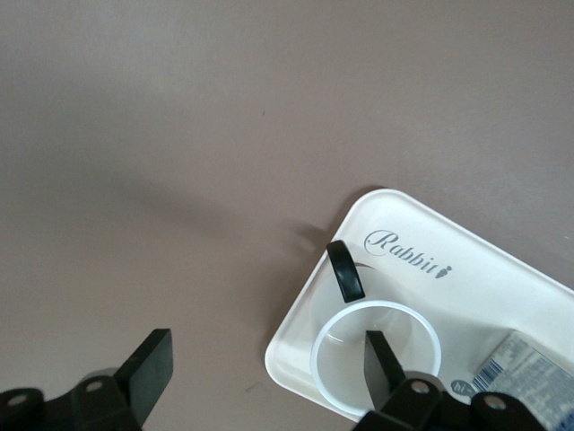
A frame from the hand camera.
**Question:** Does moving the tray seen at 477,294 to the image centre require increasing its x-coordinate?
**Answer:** no

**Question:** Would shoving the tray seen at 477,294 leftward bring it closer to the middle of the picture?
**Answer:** yes

